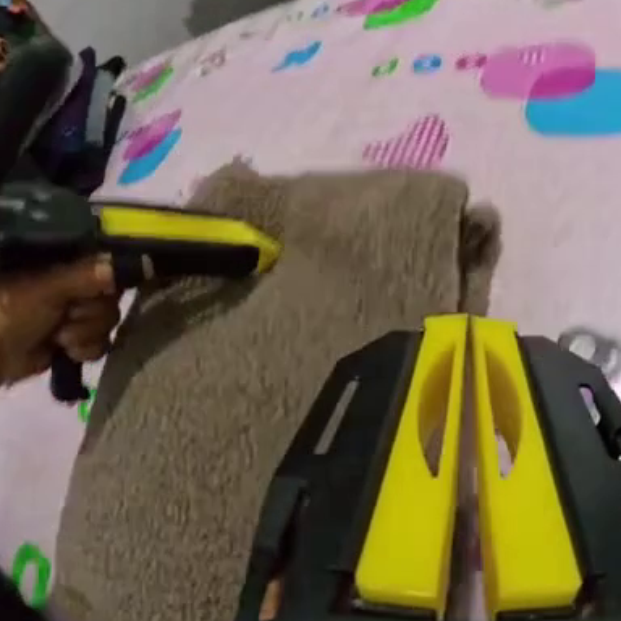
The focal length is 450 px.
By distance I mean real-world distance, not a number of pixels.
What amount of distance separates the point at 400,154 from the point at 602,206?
8.25 inches

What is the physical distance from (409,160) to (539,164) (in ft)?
0.419

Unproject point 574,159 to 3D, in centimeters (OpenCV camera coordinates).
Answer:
(21.5, -13.2, 32.5)

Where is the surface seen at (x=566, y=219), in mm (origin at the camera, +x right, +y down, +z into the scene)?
(189, -72, 299)

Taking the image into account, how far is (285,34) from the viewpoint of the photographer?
0.802m

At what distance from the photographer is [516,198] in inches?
13.14

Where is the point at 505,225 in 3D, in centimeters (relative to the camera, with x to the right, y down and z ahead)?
(14.7, -6.7, 32.4)

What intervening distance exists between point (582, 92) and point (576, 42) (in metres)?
0.114

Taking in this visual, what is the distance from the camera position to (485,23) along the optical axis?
0.513 metres

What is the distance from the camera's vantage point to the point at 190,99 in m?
0.836

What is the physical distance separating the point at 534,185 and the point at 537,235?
5.6 cm

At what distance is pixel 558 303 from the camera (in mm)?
271

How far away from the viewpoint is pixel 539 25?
0.461 metres

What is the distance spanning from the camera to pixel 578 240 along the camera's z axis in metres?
0.285

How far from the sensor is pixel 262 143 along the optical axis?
58.1 centimetres

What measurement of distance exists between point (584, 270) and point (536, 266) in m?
0.036

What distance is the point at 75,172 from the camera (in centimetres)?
81.7

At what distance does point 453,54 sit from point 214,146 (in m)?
0.356
